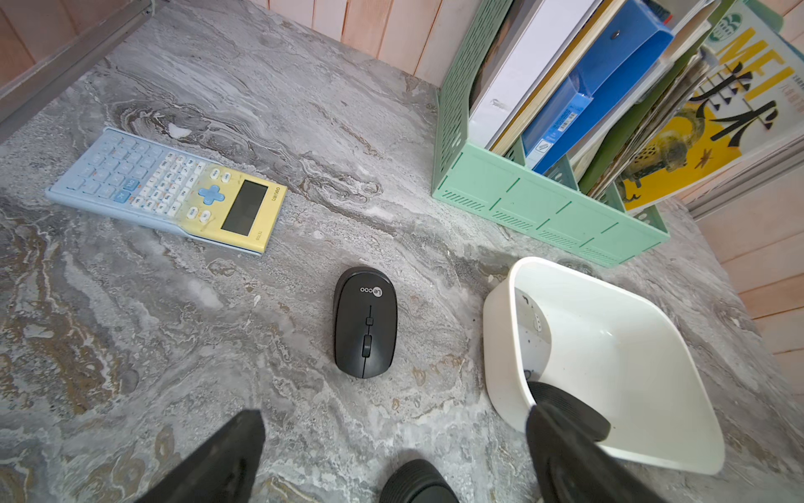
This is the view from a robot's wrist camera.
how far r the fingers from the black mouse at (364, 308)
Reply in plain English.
About 152 mm from the black mouse at (364, 308).
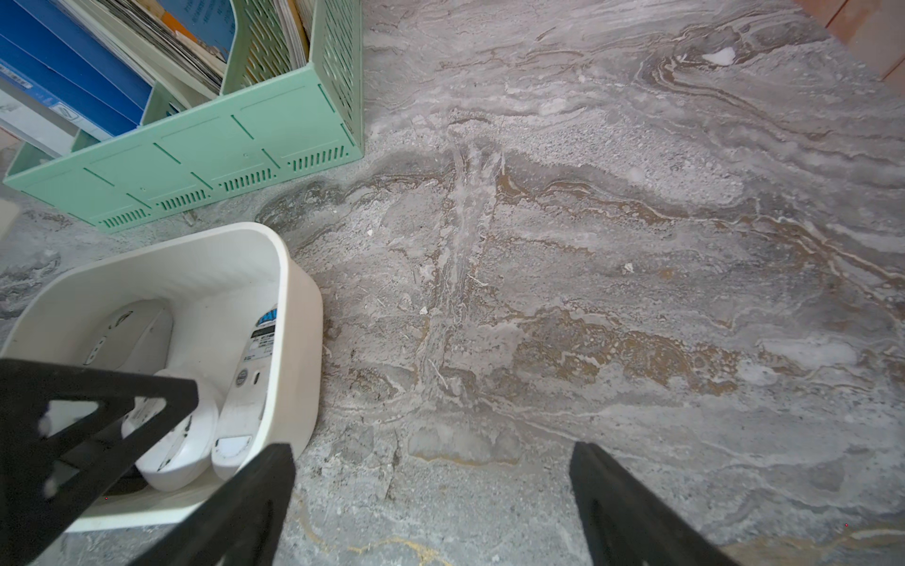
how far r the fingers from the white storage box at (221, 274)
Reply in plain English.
About 260 mm from the white storage box at (221, 274).
